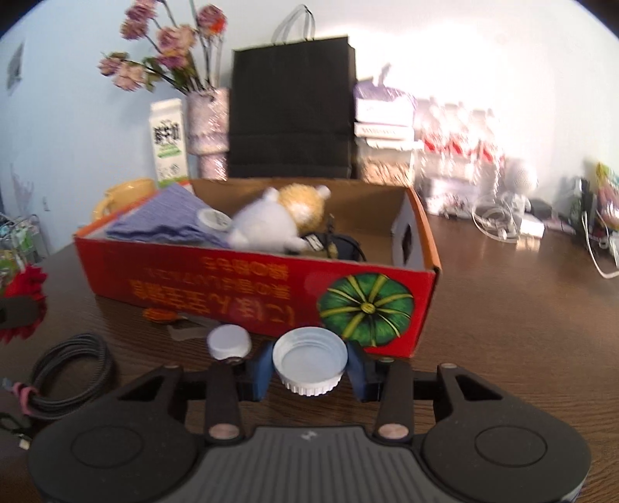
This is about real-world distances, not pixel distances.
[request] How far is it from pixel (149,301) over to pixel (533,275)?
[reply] 43.4 cm
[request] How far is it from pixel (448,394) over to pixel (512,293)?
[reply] 25.9 cm
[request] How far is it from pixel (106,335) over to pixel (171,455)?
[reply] 21.9 cm
